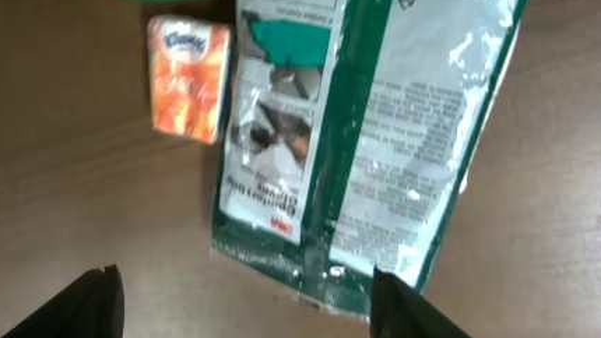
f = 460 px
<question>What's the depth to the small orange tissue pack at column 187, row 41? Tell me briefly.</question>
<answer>Close to 0.274 m.</answer>
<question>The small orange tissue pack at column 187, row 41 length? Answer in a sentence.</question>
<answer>I'd guess 0.075 m.</answer>
